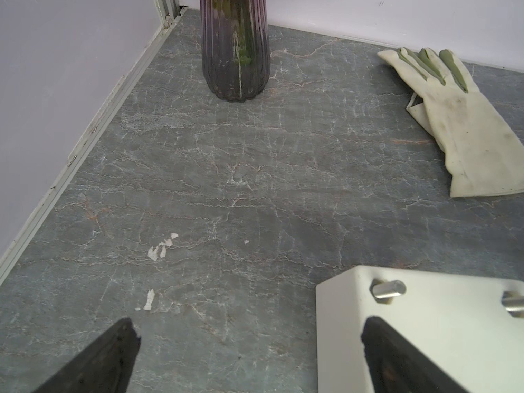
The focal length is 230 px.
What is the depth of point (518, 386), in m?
0.127
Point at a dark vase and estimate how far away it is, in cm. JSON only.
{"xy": [233, 17], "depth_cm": 28.0}
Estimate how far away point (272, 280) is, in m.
0.256
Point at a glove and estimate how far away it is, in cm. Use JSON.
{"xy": [491, 165], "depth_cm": 30.2}
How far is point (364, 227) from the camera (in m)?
0.278
